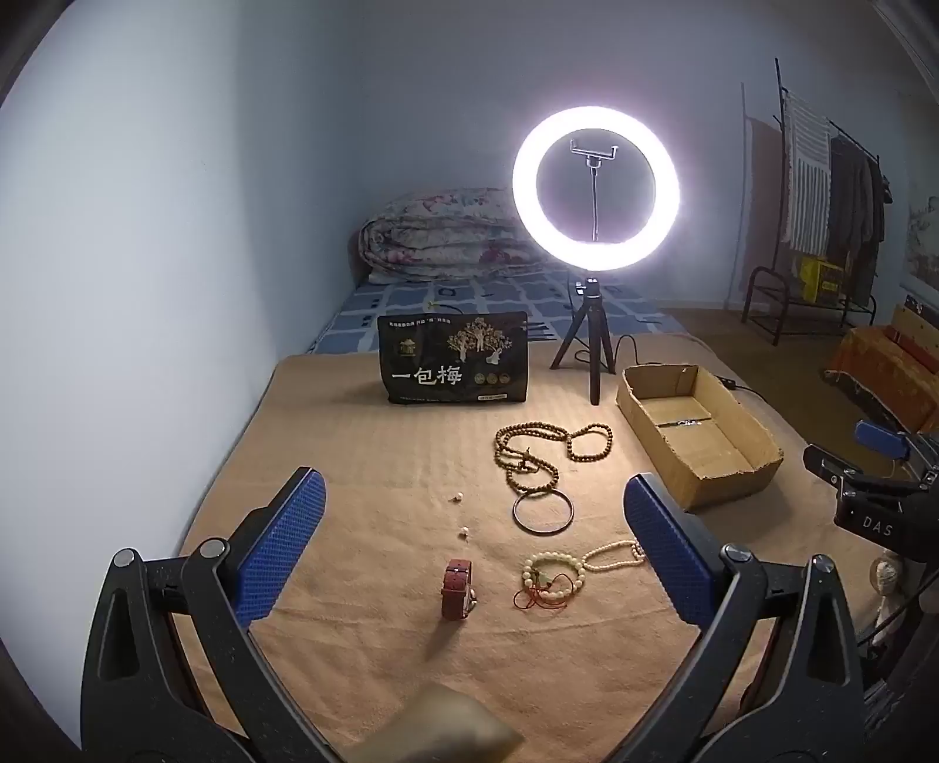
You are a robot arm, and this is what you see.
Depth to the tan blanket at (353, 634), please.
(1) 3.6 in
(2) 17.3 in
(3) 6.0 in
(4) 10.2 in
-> 4
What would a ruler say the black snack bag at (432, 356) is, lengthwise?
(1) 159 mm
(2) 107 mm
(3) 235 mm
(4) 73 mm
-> 3
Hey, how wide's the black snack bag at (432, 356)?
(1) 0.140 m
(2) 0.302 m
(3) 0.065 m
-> 1
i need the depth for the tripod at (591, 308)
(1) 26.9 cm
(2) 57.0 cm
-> 2
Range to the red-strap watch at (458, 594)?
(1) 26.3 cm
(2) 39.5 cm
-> 1
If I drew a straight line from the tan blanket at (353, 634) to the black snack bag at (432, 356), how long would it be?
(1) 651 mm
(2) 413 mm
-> 2
